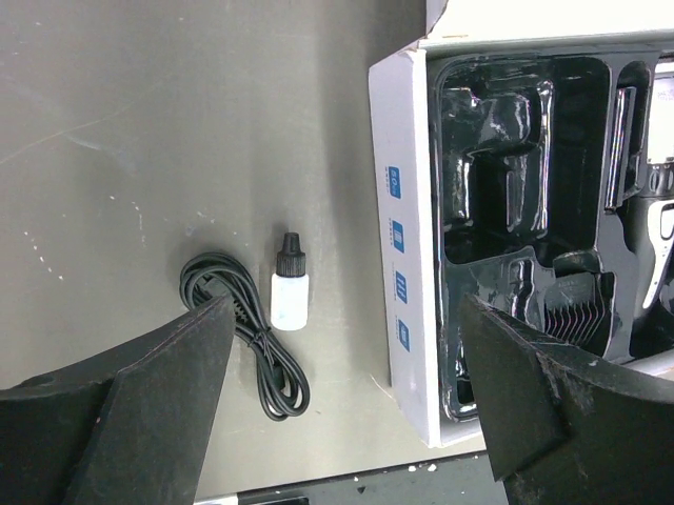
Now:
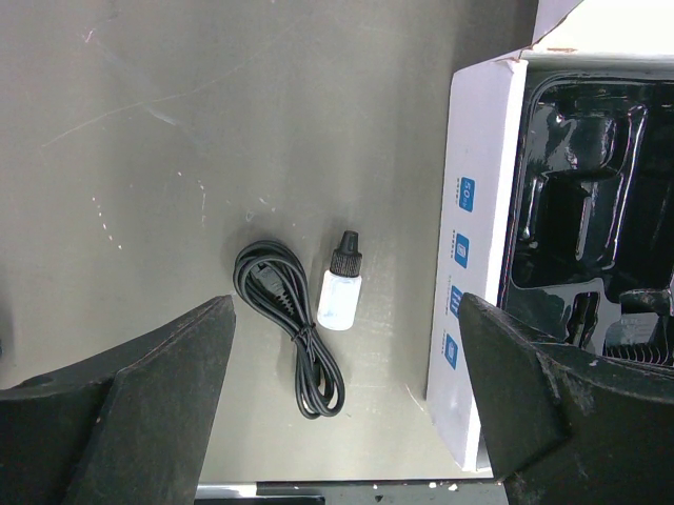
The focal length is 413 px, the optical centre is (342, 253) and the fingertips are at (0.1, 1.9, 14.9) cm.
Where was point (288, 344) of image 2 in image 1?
[246, 351]
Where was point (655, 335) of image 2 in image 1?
[591, 292]
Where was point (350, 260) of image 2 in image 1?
[294, 260]
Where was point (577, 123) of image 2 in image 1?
[492, 103]
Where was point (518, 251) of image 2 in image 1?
[455, 231]
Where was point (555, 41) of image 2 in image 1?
[447, 29]
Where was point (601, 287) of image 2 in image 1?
[533, 255]
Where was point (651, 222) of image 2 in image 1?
[574, 188]
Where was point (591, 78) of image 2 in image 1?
[488, 60]
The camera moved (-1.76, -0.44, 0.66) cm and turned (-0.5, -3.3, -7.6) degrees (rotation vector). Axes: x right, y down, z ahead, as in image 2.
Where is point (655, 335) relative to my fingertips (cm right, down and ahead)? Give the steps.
Same point in image 1: (591, 292)
Lens distortion: small
Corrected for the turn = (591, 292) rotated by (0.5, 3.3, 7.6) degrees = (617, 325)
Shift in x = 617 - 655 = -38 px
Pixels from centre = 617 - 342 = 275 px
Depth = (focal length * move right - pixels from centre * move ahead) / shift = (413 * (-1.76) - 275 * 0.66) / (-38) = (-726.88 - 181.5) / (-38) = -908.38 / (-38) = 23.9 cm
Right of the camera: about 18.4 cm
Down from the camera: about 4.8 cm
From the fingertips = (right, down, depth) - fingertips = (18.4, 4.8, 23.9) - (0.1, 1.9, 14.9) = (18.3, 2.9, 9.0) cm
Between the fingers? no
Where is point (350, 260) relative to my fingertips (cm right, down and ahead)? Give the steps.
Same point in image 1: (294, 260)
Lens distortion: small
Corrected for the turn = (294, 260) rotated by (0.5, 3.3, 7.6) degrees = (318, 252)
Shift in x = 318 - 350 = -32 px
Pixels from centre = 318 - 342 = -24 px
Depth = (focal length * move right - pixels from centre * move ahead) / shift = (413 * (-1.76) - (-24) * 0.66) / (-32) = (-726.88 - (-15.84)) / (-32) = -711.04 / (-32) = 22.2 cm
Right of the camera = (x - centre x) * depth / focal length = (350 - 342) * 22.2 / 413 = 0.4 cm
Down from the camera = (y - centre y) * depth / focal length = (260 - 253) * 22.2 / 413 = 0.4 cm
From the fingertips = (right, down, depth) - fingertips = (0.4, 0.4, 22.2) - (0.1, 1.9, 14.9) = (0.3, -1.5, 7.3) cm
Between the fingers? no
